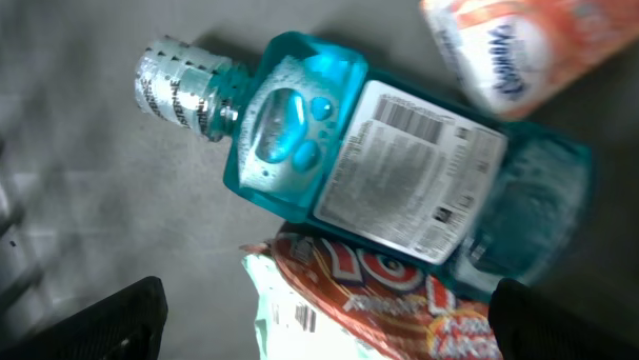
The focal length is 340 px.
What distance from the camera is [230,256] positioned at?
17.9cm

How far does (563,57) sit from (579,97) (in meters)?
0.041

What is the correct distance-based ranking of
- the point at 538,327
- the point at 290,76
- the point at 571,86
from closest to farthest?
the point at 538,327 → the point at 290,76 → the point at 571,86

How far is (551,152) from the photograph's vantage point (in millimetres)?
124

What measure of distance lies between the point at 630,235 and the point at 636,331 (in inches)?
2.19

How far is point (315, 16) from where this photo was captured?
14.5 cm

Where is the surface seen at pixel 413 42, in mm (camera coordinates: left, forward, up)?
(-40, 145, 59)

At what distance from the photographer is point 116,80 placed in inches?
6.24

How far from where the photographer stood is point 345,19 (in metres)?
0.145

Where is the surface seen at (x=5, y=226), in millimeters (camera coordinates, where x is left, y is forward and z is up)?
(165, 181, -25)

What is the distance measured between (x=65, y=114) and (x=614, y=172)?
26.2cm

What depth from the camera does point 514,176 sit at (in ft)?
0.410

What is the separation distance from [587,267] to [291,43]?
18.0 centimetres

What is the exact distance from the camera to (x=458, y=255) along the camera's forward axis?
5.31 inches

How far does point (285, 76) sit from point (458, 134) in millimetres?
66

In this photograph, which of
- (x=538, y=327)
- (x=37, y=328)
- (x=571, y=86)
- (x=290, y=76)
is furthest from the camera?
(x=37, y=328)

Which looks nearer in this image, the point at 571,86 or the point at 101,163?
the point at 571,86

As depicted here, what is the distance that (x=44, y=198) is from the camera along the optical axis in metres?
0.177

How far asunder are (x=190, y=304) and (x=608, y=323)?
0.224 m

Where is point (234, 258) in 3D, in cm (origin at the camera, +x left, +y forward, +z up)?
(4.4, 17.9, -4.1)

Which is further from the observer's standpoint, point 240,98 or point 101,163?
point 101,163

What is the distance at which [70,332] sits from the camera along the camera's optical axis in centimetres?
6.6

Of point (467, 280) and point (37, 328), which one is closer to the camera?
point (467, 280)
